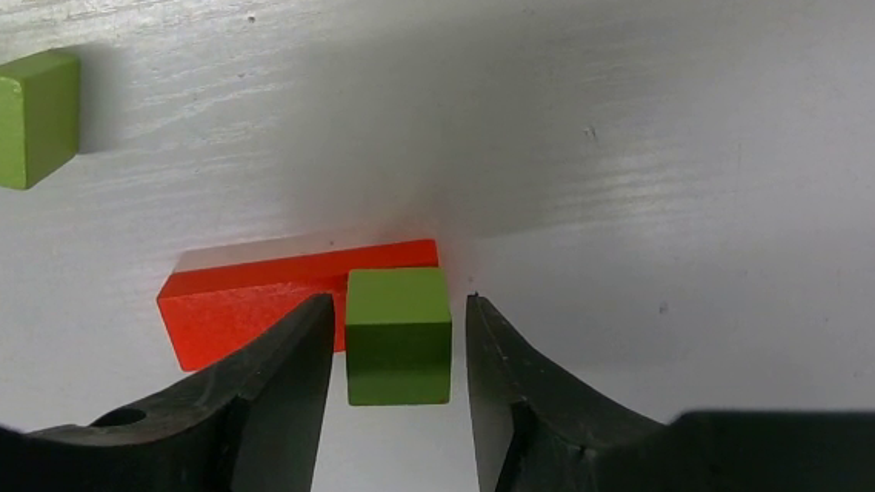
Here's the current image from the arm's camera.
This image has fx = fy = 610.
If the image were flipped left-to-right, on which side of the green curved block near column 5, row 134 would the small green cube near column 399, row 319 be, left or right?
(A) right
(B) left
Answer: B
If one person said the red block near column 217, row 308 is left of the small green cube near column 399, row 319 and another said the small green cube near column 399, row 319 is left of the red block near column 217, row 308, which claim would be wrong, the first claim or the second claim?
(A) the second claim
(B) the first claim
Answer: A
To make the red block near column 217, row 308 bump the green curved block near column 5, row 134 by a sideways shove, should the shove go leftward or rightward, as the camera sees it?
(A) leftward
(B) rightward
Answer: A
